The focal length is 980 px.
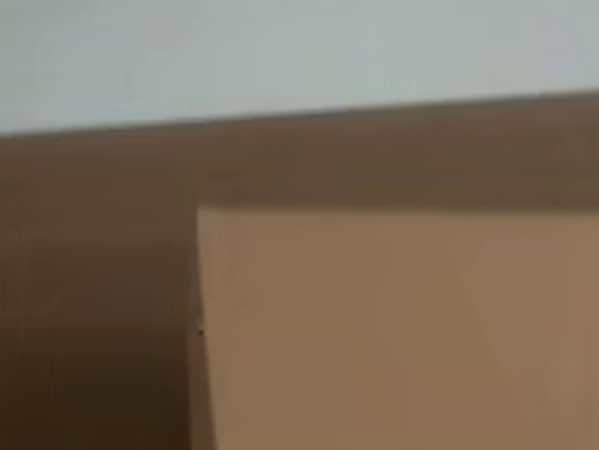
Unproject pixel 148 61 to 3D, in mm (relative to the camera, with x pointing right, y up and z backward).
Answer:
(-100, 106, -626)

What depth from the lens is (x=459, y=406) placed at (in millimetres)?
255

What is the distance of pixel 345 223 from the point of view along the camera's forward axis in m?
0.333

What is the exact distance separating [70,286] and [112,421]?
0.327ft

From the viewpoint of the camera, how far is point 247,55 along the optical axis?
646mm

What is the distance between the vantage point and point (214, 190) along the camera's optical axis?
1.829 ft

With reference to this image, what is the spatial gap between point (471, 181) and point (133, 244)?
0.212 metres

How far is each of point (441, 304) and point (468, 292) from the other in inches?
0.48

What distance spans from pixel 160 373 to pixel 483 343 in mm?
175

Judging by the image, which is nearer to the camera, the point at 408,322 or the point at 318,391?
the point at 318,391

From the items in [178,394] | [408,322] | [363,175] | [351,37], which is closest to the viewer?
[408,322]

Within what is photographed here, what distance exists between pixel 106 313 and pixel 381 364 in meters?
0.210

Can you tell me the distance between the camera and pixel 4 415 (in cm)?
38.0

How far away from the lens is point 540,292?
30.6 cm

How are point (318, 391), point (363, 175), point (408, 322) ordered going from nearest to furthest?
point (318, 391), point (408, 322), point (363, 175)

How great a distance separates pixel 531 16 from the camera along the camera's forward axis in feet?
2.308

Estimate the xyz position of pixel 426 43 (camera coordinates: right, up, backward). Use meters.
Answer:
(0.085, 0.125, -0.686)

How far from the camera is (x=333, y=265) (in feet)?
1.016

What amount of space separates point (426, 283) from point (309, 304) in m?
0.039

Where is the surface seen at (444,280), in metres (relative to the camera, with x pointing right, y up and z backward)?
(0.043, -0.017, -0.306)

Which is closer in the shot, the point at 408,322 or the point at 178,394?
the point at 408,322

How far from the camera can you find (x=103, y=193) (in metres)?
0.543

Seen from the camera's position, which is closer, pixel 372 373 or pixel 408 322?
pixel 372 373
